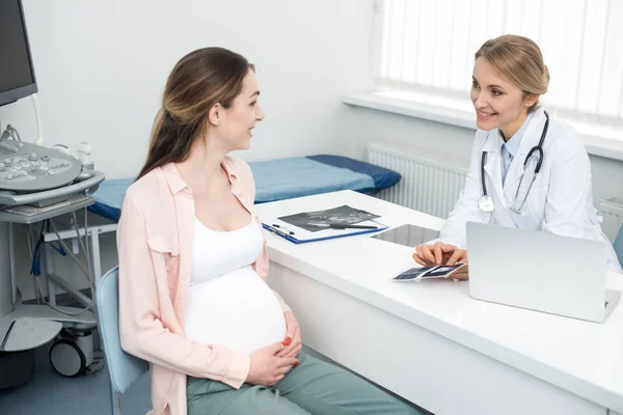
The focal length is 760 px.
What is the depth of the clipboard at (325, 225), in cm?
208.2
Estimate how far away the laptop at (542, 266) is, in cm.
148.2
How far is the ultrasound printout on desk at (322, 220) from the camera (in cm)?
214.8
